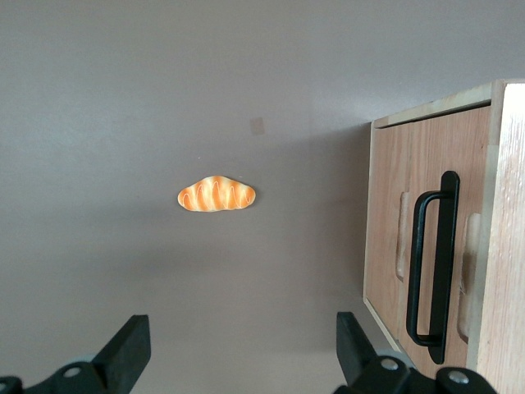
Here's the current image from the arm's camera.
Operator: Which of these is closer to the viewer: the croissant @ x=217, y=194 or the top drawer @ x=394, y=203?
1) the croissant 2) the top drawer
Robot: 2) the top drawer
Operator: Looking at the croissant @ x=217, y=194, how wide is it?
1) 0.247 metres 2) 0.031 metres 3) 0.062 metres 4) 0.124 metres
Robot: 3) 0.062 metres
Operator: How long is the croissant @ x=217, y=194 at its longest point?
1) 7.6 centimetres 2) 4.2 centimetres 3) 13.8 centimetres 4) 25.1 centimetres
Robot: 3) 13.8 centimetres
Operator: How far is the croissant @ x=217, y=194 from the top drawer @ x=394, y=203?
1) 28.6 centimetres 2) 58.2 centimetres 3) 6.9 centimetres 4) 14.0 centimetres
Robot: 1) 28.6 centimetres
